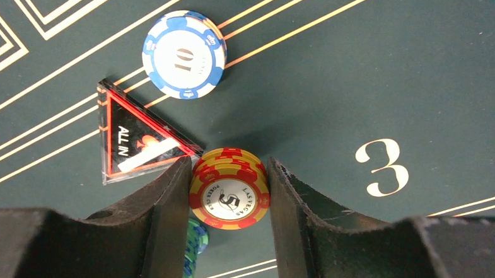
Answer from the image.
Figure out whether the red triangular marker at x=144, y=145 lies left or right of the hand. Left.
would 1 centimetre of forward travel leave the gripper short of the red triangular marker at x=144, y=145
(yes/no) Yes.
